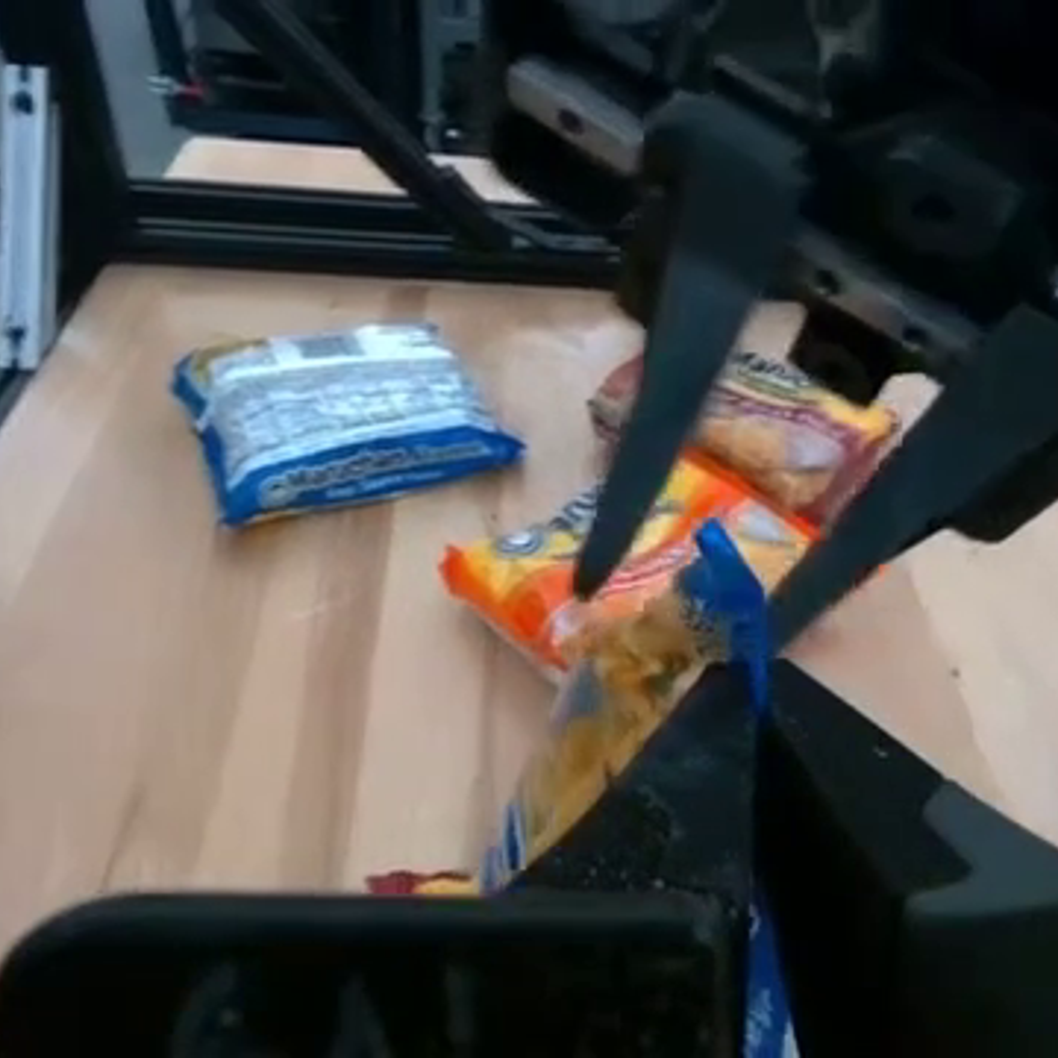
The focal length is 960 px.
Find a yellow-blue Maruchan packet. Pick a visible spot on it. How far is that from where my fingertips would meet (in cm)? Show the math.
Where the fingertips would meet: pixel (740, 695), depth ≈ 10.9 cm
Yellow-blue Maruchan packet: pixel (339, 415), depth ≈ 41.2 cm
Forward = object depth − fingertip depth = 41.2 − 10.9 = 30.3 cm
Right of the fingertips ≈ -14.4 cm
Down from the fingertips ≈ -6.9 cm
Total distance = √(forward² + right² + down²) = √(30.3² + (-14.4)² + (-6.9)²) = 34.2 cm
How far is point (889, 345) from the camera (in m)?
0.186
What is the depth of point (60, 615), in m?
0.359
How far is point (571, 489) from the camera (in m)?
0.446
